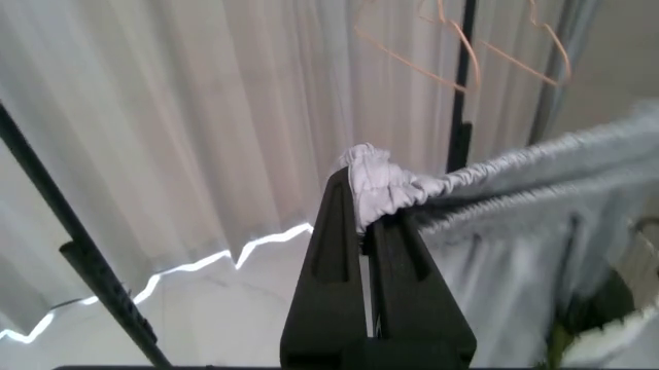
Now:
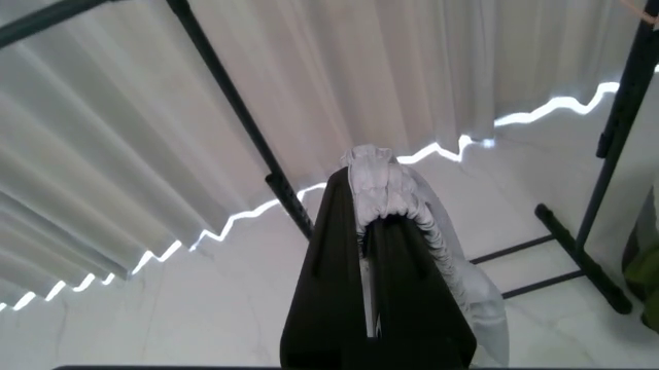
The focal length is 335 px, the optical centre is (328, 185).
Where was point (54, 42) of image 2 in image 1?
out of view
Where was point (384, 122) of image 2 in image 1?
[254, 198]
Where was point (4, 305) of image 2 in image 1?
out of view
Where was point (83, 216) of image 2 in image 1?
out of view
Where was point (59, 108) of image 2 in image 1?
out of view
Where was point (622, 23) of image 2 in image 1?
[449, 128]
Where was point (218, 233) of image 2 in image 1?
[27, 333]
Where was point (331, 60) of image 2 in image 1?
[196, 127]
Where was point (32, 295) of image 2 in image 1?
out of view
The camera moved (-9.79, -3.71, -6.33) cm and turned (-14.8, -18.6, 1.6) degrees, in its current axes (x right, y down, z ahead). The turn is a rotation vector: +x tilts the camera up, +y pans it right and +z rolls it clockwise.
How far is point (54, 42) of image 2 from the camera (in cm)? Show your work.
Same point in image 1: out of view, so can't triangulate
Estimated depth ~ 101.3 cm
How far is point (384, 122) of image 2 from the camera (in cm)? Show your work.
Same point in image 1: (254, 198)
Lens distortion: small
Corrected for the turn = (254, 198) rotated by (14.8, 18.6, -1.6) degrees = (363, 111)
Shift in x = 363 - 384 = -21 px
Pixels from centre = 363 - 328 = 35 px
Depth = (focal length * move right - pixels from centre * move ahead) / shift = (335 * (-9.79) - 35 * (-6.33)) / (-21) = (-3279.65 - (-221.55)) / (-21) = -3058.1 / (-21) = 145.6 cm
